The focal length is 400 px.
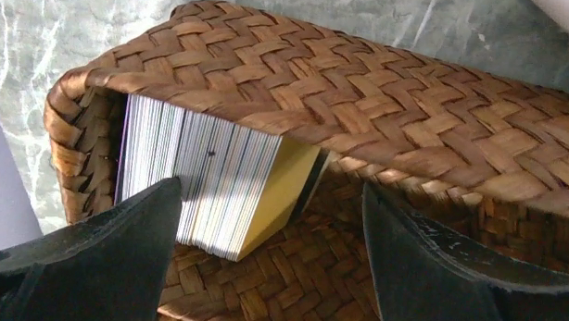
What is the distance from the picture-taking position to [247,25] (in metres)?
0.143

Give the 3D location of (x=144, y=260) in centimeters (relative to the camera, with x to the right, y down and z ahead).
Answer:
(-4.0, 2.8, 11.4)

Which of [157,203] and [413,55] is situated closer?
[157,203]

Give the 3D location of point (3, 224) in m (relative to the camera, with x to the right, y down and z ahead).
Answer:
(-0.194, 0.044, 0.277)

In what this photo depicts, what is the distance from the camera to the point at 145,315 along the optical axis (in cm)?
11.9

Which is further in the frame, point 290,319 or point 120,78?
point 290,319

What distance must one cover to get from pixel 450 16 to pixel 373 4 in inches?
1.13

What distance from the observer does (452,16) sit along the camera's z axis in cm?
14.5

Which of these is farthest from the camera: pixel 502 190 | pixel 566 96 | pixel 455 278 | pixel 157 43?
pixel 566 96

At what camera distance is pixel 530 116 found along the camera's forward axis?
0.122 m

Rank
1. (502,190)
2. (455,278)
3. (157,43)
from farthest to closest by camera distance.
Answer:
(157,43) → (502,190) → (455,278)

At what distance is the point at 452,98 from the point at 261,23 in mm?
72

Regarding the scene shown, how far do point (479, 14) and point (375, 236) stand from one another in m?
0.089

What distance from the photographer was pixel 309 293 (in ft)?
0.556

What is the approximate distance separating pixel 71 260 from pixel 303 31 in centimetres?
10.8

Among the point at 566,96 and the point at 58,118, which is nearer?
the point at 58,118

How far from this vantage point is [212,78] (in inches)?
4.23

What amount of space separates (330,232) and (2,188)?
0.730 feet

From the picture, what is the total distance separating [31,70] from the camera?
20.9 centimetres

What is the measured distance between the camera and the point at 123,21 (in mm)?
180

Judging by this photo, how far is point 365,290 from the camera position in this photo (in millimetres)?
175

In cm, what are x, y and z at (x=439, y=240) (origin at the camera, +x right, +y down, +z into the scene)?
(3.5, 1.8, 9.0)

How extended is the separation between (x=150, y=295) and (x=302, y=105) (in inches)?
2.86
